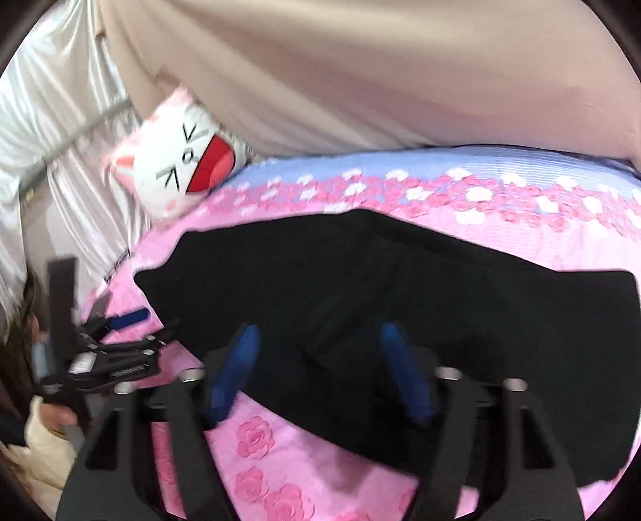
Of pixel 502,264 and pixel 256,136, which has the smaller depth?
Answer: pixel 502,264
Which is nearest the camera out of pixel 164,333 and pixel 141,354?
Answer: pixel 141,354
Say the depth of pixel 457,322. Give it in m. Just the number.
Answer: 0.171
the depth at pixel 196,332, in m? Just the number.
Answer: 0.258
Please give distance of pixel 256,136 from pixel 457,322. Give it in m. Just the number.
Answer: 0.603
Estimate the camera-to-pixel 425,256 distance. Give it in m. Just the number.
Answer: 0.224
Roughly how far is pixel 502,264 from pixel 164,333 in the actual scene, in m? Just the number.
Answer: 0.329
